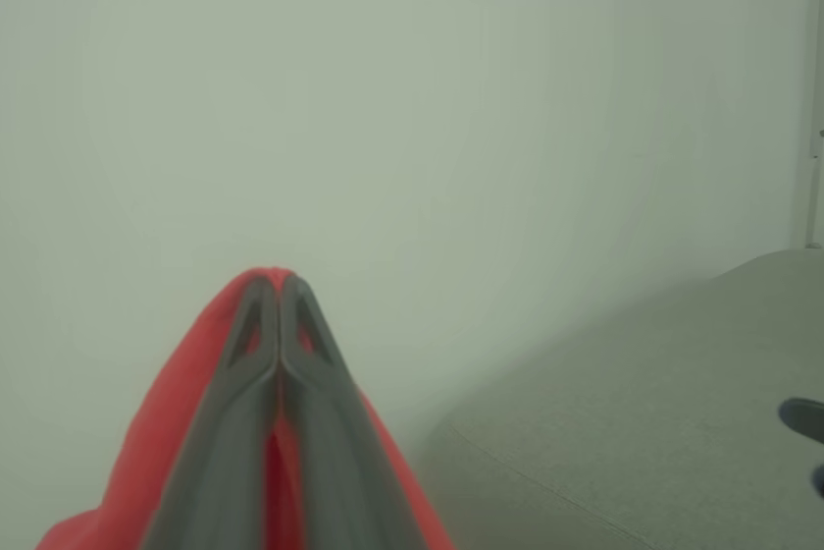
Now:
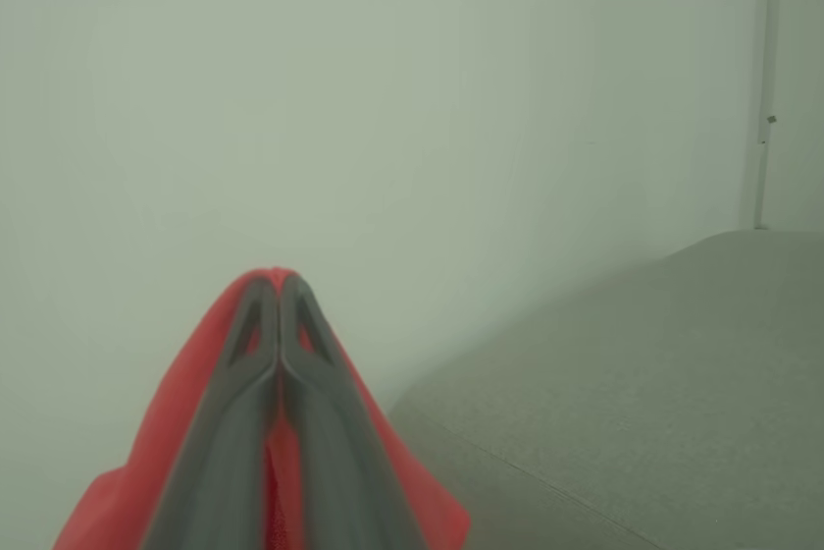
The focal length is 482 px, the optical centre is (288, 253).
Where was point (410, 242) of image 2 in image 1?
[449, 259]
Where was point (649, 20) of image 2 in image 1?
[696, 30]
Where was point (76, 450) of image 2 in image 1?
[107, 469]
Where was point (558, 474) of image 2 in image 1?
[616, 511]
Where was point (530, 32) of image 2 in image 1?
[574, 44]
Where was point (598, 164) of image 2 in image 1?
[644, 179]
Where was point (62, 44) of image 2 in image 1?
[103, 59]
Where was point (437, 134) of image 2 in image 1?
[478, 148]
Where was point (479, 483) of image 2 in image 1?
[528, 517]
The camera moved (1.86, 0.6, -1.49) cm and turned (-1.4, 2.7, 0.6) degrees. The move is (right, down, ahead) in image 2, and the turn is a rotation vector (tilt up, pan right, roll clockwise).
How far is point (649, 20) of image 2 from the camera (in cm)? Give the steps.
Match in image 1: (696, 30)
Lens distortion: too large to triangulate
Depth ≈ 94.5 cm
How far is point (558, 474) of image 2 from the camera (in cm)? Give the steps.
Match in image 1: (616, 511)
Lens distortion: too large to triangulate
Depth ≈ 46.1 cm
